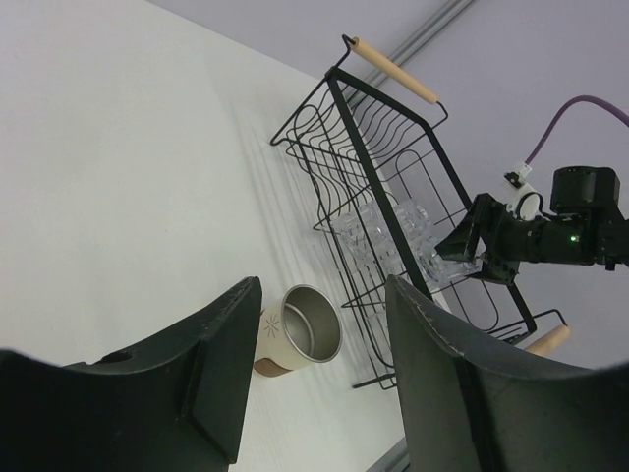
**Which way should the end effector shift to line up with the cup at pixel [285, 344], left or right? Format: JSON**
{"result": "left"}

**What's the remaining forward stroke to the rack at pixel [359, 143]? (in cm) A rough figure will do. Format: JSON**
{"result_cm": 32}

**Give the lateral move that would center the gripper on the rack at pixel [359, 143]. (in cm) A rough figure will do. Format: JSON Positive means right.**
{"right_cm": 5}

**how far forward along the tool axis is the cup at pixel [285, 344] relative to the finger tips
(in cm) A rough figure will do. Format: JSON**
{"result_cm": 7}

